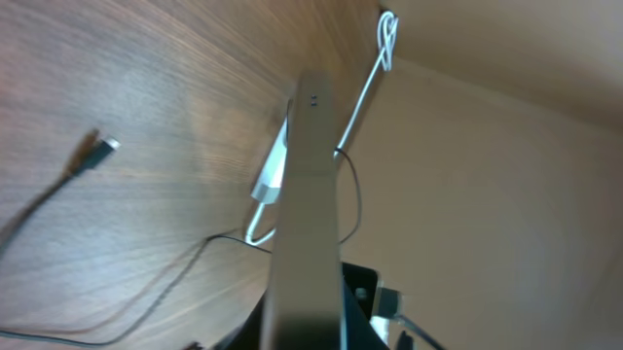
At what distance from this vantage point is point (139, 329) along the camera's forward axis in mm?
414

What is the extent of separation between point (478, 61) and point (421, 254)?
46.9 centimetres

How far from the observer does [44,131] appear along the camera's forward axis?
0.21m

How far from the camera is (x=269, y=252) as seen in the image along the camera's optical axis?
27.48 inches

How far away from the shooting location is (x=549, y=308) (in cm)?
70.6

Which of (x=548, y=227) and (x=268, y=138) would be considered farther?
(x=548, y=227)

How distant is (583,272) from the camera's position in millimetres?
689

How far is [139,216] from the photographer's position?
1.061 ft

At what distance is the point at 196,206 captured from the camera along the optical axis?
0.40 meters

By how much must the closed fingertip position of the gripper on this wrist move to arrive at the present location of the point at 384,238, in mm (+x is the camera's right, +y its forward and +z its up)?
(194, 741, -132)

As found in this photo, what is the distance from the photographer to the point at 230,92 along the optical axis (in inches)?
14.07

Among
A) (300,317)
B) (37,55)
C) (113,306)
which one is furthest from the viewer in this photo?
(113,306)

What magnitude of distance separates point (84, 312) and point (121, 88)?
9.24 inches

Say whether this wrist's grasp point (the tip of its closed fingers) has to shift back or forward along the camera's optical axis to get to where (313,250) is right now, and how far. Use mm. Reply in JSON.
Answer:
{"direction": "back", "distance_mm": 26}

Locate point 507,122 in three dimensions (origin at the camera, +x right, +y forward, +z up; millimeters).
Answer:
(466, 746, 127)

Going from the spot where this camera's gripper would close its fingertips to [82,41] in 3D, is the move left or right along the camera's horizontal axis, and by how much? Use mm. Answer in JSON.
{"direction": "left", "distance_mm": 153}

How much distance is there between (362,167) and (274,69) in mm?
504

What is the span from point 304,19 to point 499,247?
67.5cm

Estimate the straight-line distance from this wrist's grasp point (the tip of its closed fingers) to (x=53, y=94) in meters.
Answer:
0.22

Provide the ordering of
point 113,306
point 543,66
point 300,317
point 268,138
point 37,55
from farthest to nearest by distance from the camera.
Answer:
point 543,66
point 268,138
point 113,306
point 37,55
point 300,317

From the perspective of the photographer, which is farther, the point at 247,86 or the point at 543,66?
the point at 543,66

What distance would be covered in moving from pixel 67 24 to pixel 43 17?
13 millimetres

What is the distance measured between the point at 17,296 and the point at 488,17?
0.68m

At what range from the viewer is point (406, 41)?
714mm

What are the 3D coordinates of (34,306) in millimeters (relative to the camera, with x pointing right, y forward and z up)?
(-238, 268, -112)

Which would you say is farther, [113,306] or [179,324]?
[179,324]

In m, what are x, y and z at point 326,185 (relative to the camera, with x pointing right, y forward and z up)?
(0.004, 0.081, -0.002)
